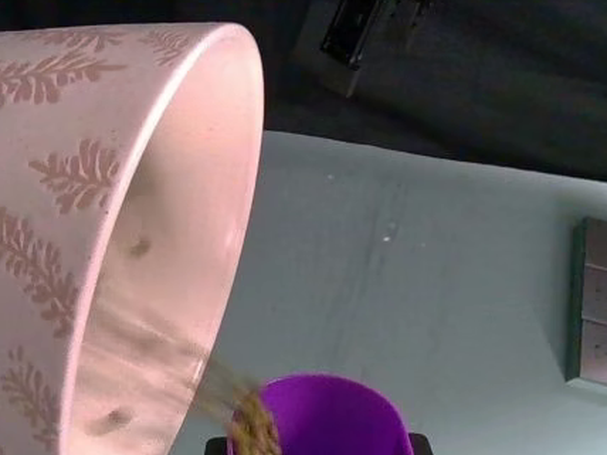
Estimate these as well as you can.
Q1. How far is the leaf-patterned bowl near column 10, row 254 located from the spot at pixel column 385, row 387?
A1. 74.5 centimetres

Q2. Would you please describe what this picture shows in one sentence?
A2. A tilted pink container with a leaf pattern is pouring a blurry stream of brownish material toward a purple container, above a grey surface with a dark area behind it.

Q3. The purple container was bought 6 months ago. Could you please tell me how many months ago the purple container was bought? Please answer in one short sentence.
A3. The purple container was bought 6 months ago.

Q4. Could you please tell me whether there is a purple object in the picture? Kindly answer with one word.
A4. Yes

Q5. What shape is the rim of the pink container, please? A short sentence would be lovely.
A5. The rim is round, appearing as an oval from this angle.

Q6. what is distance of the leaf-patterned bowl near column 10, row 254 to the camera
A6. 9.2 centimetres

